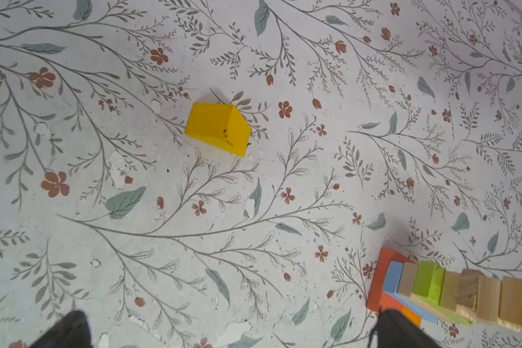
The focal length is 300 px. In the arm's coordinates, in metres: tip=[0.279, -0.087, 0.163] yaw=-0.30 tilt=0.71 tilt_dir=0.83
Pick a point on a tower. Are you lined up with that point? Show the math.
Tower: at (462, 294)
Where the gripper would land if it went straight down: (164, 256)
Error right in the picture: about 0.225 m
Error up in the picture: about -0.031 m
Picture right, in the arm's axes = (cos(yaw), sin(yaw)) = (cos(-0.30), sin(-0.30)) = (0.955, -0.296)
Picture up, in the arm's axes = (-sin(yaw), cos(yaw)) = (0.296, 0.955)
Move = error right * picture right + error up * picture up = 0.225 * (0.955, -0.296) + (-0.031) * (0.296, 0.955) = (0.206, -0.096) m
Target = tip + move = (0.279, -0.087) + (0.206, -0.096) = (0.485, -0.183) m
Length of the move = sqrt(0.206^2 + (-0.096)^2) = 0.227 m
Lined up (within 0.02 m)? 0.227 >= 0.02, so no
